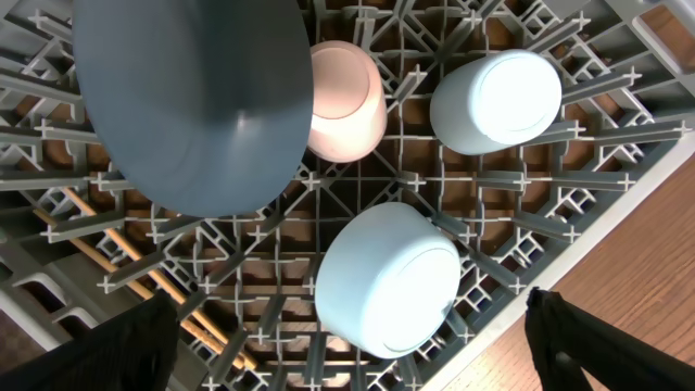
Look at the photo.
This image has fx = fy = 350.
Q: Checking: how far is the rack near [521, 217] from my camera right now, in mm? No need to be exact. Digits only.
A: 319
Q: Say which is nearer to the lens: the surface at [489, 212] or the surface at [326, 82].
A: surface at [326, 82]
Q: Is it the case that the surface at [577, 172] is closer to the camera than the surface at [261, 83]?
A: No.
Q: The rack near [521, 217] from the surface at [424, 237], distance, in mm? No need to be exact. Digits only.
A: 134
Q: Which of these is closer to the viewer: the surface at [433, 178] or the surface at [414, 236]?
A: surface at [414, 236]
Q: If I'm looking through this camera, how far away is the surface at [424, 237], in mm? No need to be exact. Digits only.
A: 239
